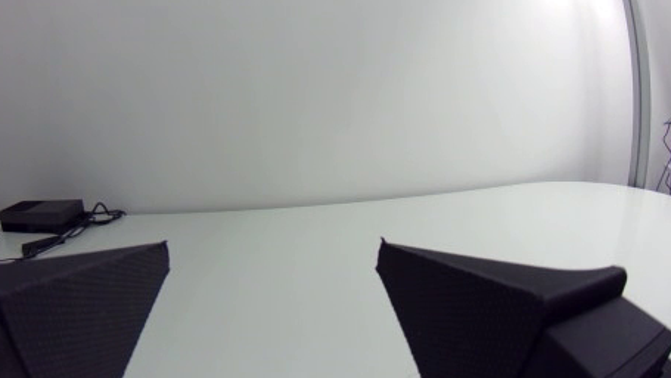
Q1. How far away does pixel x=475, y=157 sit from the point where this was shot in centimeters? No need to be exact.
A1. 86 cm.

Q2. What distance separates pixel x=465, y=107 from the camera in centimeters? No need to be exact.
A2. 82 cm.

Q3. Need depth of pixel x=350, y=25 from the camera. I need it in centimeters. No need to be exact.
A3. 71 cm.

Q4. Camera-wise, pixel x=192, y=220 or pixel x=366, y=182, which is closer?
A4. Pixel x=192, y=220.

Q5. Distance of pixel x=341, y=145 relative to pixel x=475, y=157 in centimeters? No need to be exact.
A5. 38 cm.

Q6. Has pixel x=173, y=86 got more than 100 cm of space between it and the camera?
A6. No.

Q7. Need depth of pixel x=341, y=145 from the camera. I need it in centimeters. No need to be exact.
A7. 79 cm.

